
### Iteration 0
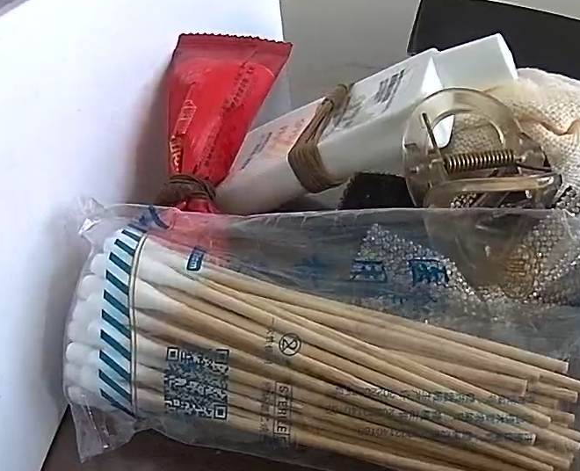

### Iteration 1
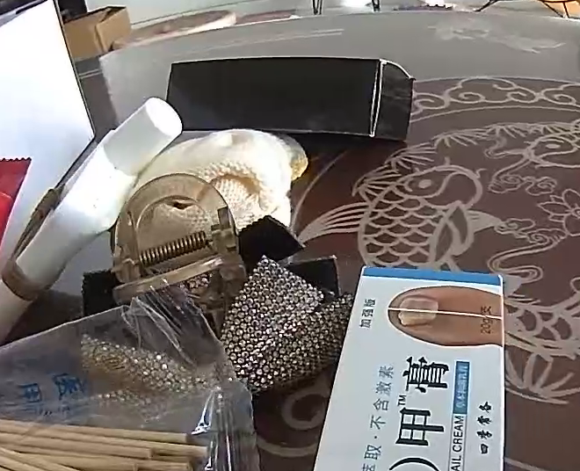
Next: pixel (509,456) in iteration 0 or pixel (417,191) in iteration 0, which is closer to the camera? pixel (509,456) in iteration 0
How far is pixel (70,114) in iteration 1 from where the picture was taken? approx. 31 cm
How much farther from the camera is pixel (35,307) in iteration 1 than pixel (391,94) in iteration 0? 5 cm
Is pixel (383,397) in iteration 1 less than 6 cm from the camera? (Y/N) N
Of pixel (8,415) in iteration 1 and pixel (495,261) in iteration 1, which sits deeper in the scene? pixel (495,261) in iteration 1
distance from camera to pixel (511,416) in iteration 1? approx. 13 cm
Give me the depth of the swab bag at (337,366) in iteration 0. approx. 11 cm
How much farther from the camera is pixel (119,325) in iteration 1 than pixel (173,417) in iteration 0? 2 cm
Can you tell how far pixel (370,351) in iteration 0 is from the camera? approx. 11 cm
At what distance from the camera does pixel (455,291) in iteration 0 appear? approx. 12 cm
